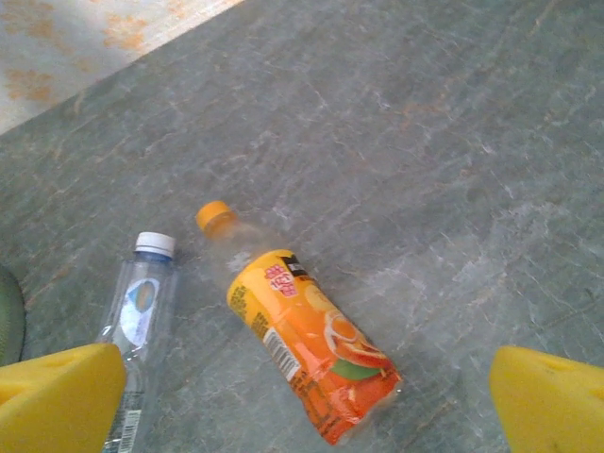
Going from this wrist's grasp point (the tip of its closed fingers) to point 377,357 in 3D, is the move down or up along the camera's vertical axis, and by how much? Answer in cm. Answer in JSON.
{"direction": "down", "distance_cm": 5.0}

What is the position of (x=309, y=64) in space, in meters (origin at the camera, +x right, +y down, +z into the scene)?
(0.004, -0.172, 0.397)

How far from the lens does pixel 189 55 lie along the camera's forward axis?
456 millimetres

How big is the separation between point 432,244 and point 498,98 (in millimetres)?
148

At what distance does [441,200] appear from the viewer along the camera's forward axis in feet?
1.002

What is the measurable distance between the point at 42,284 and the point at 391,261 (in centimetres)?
36.4

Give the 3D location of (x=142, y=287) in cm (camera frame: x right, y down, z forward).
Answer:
(-13.9, 5.4, 31.3)

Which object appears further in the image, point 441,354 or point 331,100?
point 331,100

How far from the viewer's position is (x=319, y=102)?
0.376 meters

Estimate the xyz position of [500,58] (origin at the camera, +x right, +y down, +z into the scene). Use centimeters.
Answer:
(18.0, -15.2, 33.7)

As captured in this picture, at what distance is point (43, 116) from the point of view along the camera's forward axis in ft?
1.622

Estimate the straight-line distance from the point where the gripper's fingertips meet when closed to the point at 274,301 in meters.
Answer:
0.161

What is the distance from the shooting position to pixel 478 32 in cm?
35.3

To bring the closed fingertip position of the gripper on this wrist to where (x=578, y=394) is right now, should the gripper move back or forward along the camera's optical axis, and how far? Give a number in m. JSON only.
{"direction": "back", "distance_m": 0.027}

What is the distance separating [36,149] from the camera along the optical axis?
1.553ft

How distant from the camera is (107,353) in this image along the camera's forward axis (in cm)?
8.7

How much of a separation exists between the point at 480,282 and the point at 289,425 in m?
0.180

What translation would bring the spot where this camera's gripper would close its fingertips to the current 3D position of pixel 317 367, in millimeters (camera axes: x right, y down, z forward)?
(7, 54, 133)

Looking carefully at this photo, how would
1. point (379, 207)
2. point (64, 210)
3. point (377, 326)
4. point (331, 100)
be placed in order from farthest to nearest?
point (64, 210), point (331, 100), point (379, 207), point (377, 326)

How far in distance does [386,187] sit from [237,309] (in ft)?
0.532

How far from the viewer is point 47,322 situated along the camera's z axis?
1.220 ft

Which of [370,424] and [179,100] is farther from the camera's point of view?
[179,100]

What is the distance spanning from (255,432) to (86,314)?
0.208 meters

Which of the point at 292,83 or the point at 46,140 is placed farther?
the point at 46,140

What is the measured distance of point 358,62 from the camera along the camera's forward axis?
38.0 cm

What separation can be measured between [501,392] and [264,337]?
18.4 centimetres

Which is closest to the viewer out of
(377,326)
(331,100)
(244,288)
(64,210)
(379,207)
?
(244,288)
